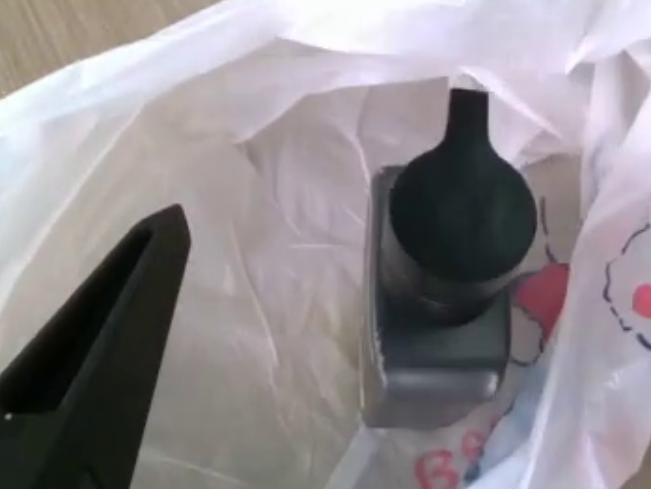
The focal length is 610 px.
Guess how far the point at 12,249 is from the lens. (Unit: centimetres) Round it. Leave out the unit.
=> 23
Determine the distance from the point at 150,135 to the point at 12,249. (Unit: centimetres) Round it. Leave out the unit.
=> 7
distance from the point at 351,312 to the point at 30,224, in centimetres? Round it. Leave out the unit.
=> 12
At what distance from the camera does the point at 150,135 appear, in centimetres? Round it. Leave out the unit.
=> 24
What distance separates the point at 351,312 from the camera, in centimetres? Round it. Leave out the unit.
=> 23
